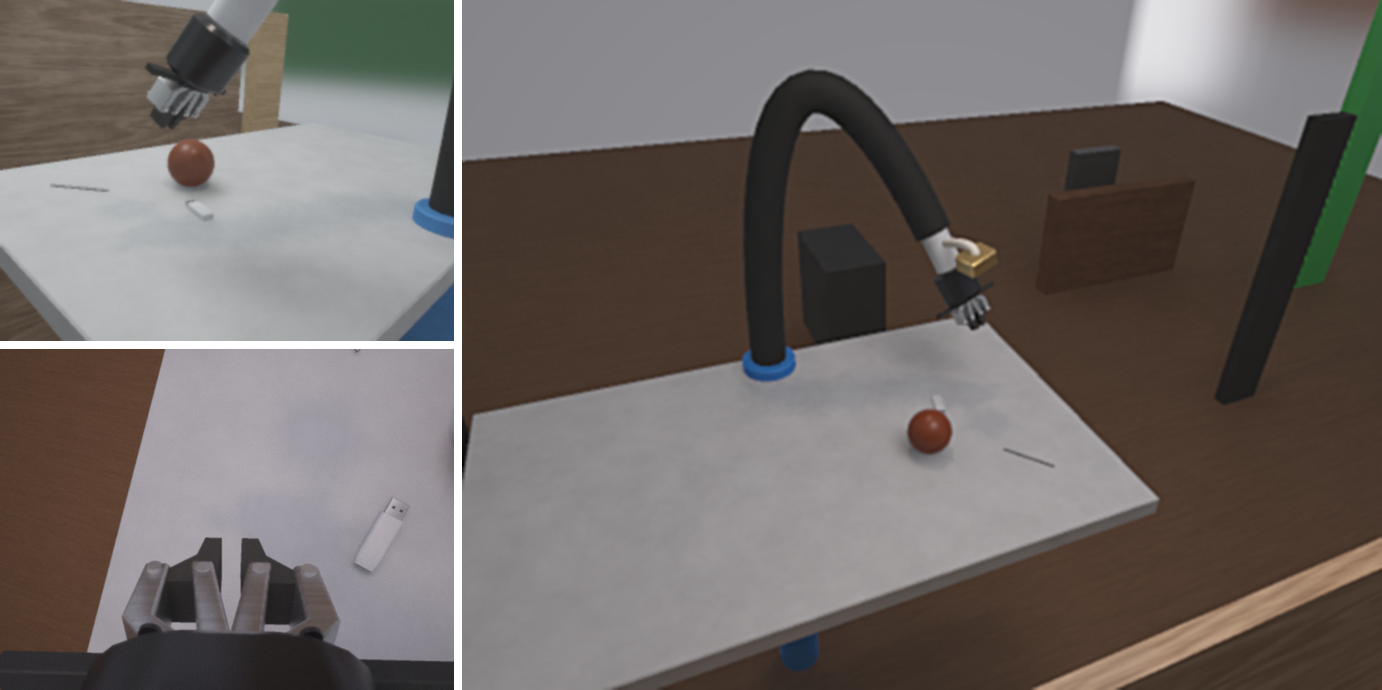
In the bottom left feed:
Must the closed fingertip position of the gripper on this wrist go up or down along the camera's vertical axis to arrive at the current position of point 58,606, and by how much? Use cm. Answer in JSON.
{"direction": "down", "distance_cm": 34.1}

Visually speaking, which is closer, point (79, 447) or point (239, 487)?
point (239, 487)

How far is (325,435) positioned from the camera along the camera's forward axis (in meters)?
0.229

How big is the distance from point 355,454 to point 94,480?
1.190 m

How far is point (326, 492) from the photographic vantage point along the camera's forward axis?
0.748 ft

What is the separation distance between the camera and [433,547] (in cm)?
21.1

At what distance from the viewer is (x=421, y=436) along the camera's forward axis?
0.704ft

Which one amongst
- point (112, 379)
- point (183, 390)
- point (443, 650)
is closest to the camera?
point (443, 650)

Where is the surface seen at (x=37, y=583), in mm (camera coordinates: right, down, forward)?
(-787, 263, 1282)

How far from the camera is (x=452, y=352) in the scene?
21.2 cm

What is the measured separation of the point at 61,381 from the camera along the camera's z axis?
1.282 meters

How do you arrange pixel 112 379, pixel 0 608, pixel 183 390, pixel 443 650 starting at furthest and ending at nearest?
pixel 0 608 > pixel 112 379 > pixel 183 390 > pixel 443 650

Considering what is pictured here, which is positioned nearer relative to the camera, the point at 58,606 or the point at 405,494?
the point at 405,494

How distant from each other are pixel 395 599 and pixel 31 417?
153.1cm

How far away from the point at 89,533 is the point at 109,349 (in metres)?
0.741

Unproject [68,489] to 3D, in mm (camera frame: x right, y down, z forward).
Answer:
(-643, -123, 1259)

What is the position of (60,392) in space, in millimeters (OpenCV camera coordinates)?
(-690, -526, 1282)

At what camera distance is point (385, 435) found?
22.0cm

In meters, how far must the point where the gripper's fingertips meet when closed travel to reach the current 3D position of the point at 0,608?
1.588

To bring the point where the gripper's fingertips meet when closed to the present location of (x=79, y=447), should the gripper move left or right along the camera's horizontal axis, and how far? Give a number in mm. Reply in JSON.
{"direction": "left", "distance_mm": 602}

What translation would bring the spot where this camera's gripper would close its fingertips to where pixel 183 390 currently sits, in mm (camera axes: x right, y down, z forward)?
(-38, -121, 137)

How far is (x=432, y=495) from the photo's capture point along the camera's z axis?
0.695 feet

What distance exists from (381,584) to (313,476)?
9.1cm

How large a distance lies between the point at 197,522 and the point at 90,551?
1113 mm

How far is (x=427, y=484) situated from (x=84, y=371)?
4.572 feet

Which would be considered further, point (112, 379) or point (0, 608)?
point (0, 608)

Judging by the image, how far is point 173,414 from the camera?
0.845 ft
